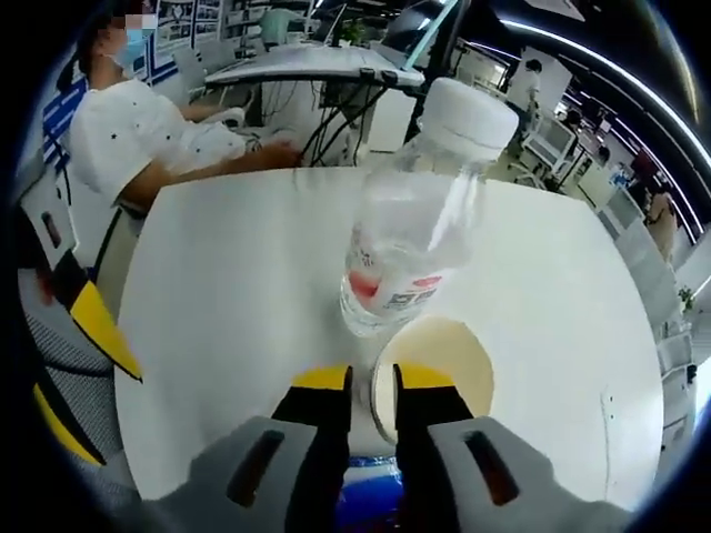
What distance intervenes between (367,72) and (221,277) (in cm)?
25.5

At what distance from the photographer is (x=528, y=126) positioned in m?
2.15

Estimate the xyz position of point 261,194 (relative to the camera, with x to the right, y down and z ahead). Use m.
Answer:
(-0.126, -0.078, 0.253)

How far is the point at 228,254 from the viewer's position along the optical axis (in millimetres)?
199

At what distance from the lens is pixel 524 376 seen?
0.18 m

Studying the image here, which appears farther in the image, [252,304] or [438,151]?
[252,304]

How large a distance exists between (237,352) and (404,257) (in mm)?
151

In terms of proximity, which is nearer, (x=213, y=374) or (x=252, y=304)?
(x=213, y=374)

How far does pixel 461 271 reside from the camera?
9.61 inches

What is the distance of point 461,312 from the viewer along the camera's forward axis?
214 mm

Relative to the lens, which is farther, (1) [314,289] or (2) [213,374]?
(1) [314,289]

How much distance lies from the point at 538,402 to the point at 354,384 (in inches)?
7.87

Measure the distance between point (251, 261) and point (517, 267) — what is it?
12.49 inches

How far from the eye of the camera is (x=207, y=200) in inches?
9.16

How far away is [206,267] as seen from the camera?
186mm

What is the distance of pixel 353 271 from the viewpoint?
12.0 cm

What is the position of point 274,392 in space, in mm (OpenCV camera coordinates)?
(-68, 97, 143)
